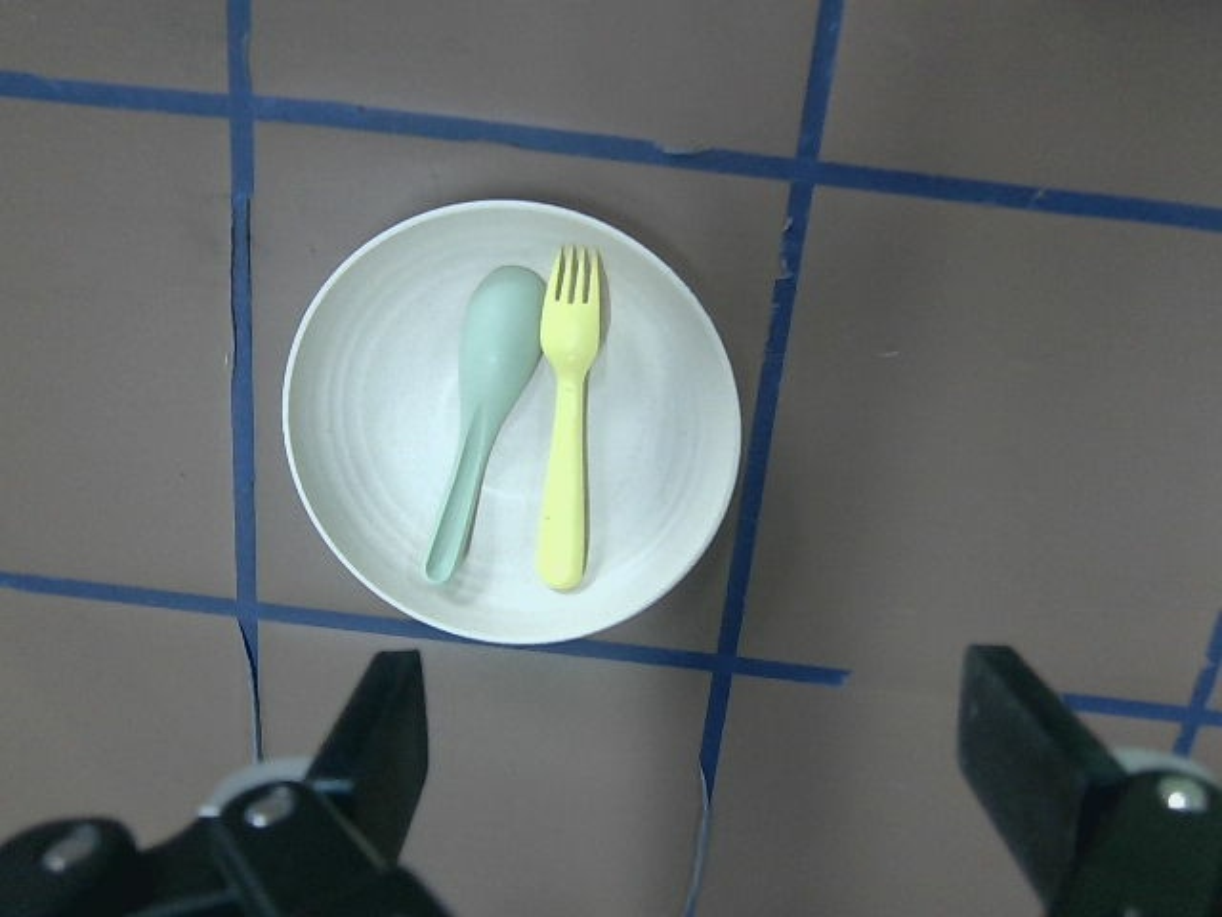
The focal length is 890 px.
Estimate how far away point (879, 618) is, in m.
0.439
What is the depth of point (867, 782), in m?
0.468
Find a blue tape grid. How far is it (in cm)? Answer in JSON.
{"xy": [249, 109], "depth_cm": 37.5}
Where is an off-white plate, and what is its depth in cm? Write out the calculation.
Location: (371, 377)
Endpoints: (283, 422), (739, 422)
Size in the image = 739 - 283 = 456 px
Actual size ~ 20.1 cm
Depth = focal length * actual size / size in the image = 890 * 20.1 / 456 = 39.2 cm
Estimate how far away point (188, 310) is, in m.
0.402
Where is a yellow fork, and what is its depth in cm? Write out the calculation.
Location: (569, 325)
Endpoints: (566, 589), (572, 247)
Size in the image = sqrt((572 - 566)**2 + (589 - 247)**2) = 342 px
Actual size ~ 15.7 cm
Depth = focal length * actual size / size in the image = 890 * 15.7 / 342 = 40.9 cm
